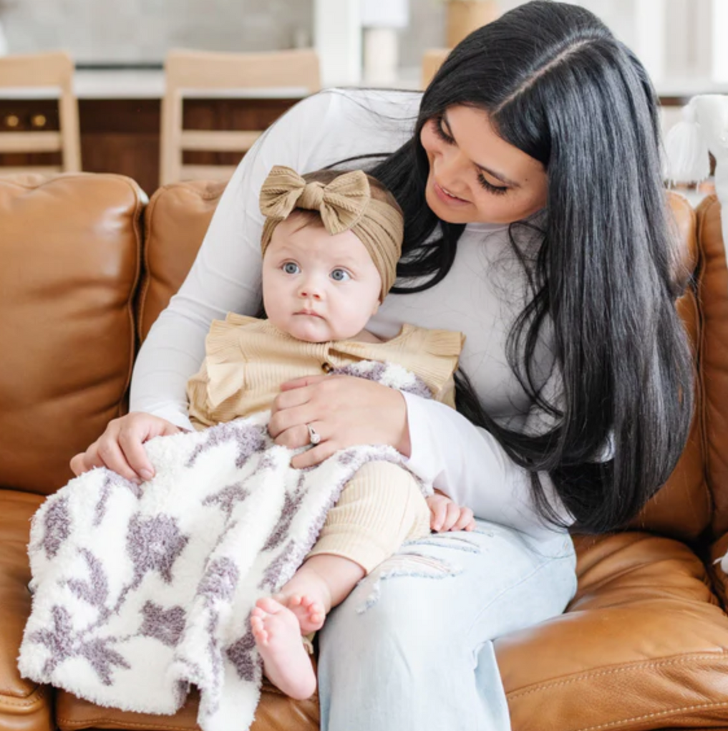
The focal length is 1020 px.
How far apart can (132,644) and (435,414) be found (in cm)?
48

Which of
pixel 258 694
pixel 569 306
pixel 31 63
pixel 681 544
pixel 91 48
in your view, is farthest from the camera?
pixel 91 48

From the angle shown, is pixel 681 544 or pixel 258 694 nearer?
pixel 258 694

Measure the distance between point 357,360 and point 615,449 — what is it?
366 mm

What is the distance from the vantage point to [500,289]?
4.78 feet

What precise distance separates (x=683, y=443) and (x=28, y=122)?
121 inches

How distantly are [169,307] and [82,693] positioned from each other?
2.08 feet

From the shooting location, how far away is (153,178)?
4.04m

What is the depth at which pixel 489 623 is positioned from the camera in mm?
1222

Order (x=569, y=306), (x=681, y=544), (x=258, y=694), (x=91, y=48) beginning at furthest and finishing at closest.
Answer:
(x=91, y=48) → (x=681, y=544) → (x=569, y=306) → (x=258, y=694)

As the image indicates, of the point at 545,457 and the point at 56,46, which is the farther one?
the point at 56,46

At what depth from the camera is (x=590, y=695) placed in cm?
114

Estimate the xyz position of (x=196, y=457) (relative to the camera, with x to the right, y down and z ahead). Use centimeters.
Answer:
(-21, 11, 127)

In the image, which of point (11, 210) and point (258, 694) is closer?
point (258, 694)

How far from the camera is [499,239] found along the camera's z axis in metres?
1.47

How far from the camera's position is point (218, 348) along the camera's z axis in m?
1.41

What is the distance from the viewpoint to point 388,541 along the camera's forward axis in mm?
1185

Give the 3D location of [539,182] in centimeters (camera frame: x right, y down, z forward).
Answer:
(22, -23, 130)

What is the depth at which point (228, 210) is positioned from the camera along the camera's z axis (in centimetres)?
154

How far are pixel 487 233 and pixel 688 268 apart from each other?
14.4 inches

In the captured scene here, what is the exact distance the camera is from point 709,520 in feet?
5.33

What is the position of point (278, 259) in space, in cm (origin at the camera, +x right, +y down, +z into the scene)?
(-11, -14, 134)

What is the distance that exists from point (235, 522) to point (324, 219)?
395mm
